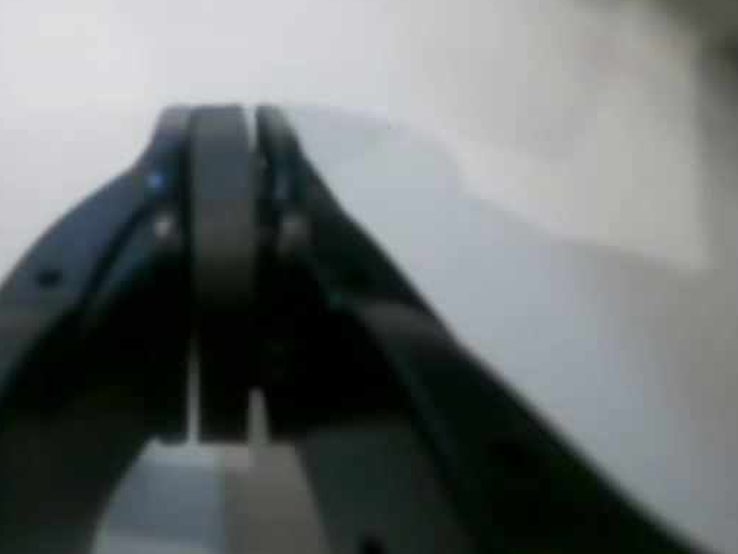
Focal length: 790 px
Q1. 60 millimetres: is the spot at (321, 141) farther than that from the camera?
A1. yes

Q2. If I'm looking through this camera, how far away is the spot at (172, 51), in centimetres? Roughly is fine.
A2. Approximately 11 centimetres.

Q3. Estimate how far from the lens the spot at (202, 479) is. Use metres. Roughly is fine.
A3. The spot at (202, 479) sits about 0.13 metres away.

